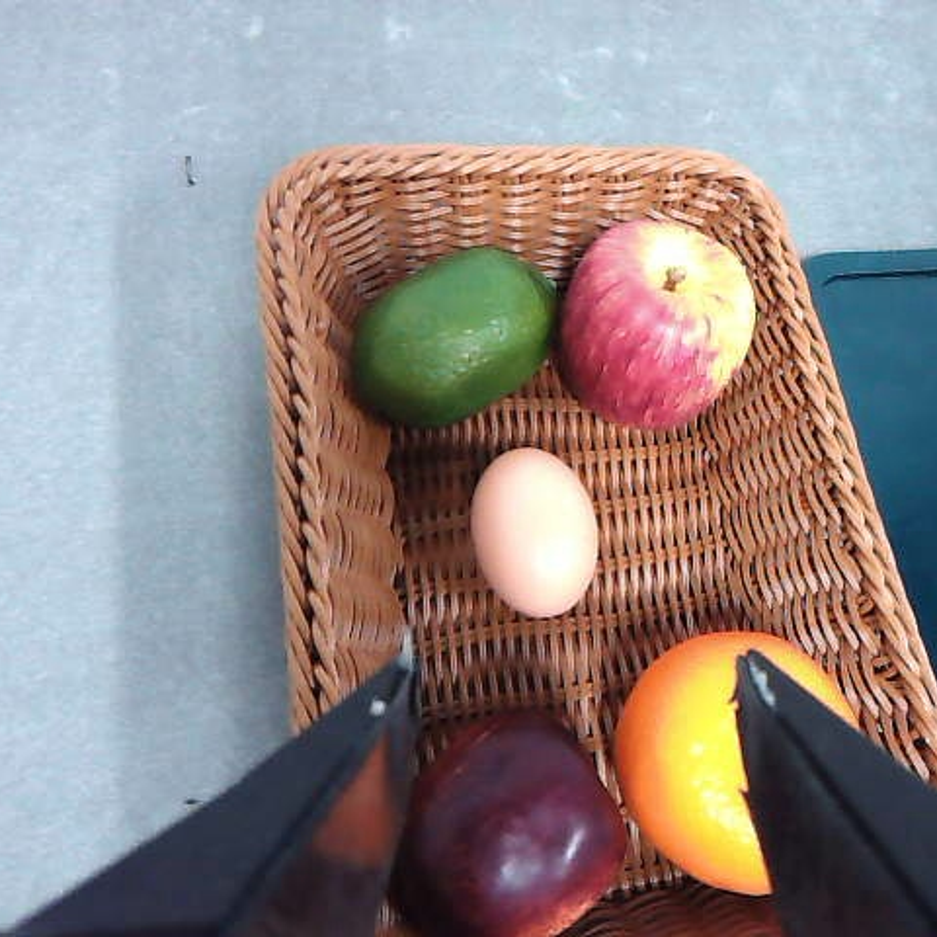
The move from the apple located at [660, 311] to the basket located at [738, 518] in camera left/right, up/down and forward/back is 3.5 centimeters right, 7.3 centimeters down and 4.7 centimeters forward.
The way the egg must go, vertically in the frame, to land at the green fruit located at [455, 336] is up.
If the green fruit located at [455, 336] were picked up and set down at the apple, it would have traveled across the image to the right.
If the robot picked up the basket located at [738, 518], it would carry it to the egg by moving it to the left in the frame.
